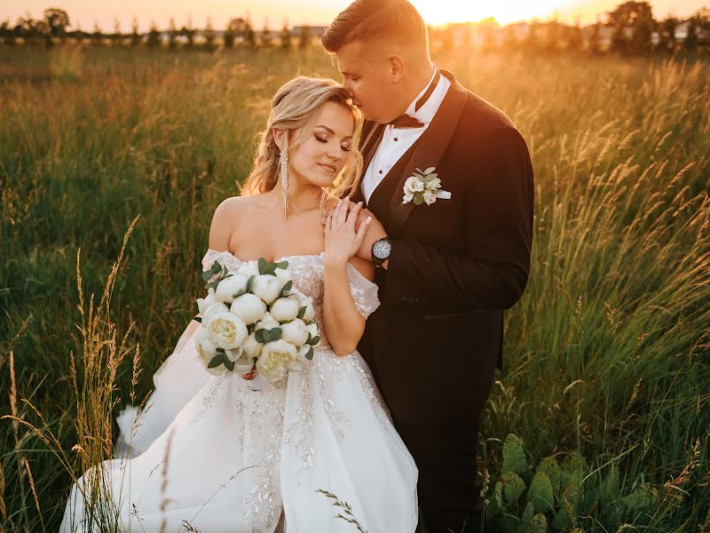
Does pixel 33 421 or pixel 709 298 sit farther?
pixel 709 298

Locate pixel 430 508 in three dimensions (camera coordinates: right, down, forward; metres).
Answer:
(0.36, 1.16, 2.74)

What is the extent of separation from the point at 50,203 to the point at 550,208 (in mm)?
4449

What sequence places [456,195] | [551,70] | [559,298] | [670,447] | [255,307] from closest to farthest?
[255,307]
[456,195]
[670,447]
[559,298]
[551,70]

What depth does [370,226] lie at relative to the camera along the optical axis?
8.22 ft

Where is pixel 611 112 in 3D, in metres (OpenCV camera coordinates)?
(3.08, -1.85, 6.92)

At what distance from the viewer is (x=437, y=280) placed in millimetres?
2400

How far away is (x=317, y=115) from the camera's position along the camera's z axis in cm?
255

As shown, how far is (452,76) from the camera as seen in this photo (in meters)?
2.74

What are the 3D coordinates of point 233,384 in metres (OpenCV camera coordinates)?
(-0.57, 0.55, 2.66)

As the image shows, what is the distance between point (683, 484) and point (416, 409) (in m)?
1.37

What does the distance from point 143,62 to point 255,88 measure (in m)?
6.03

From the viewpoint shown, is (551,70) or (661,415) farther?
(551,70)

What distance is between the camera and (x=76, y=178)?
17.6ft

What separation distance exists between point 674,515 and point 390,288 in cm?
174

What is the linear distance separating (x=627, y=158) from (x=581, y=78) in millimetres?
4671

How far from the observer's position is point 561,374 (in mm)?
3626

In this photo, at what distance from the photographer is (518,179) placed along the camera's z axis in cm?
240

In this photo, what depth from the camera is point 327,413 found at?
8.14 ft

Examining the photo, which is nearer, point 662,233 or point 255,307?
point 255,307

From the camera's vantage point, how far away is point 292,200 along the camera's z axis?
2687 mm

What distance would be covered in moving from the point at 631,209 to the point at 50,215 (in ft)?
17.1

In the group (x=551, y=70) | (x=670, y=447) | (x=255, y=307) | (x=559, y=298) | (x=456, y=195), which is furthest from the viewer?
(x=551, y=70)
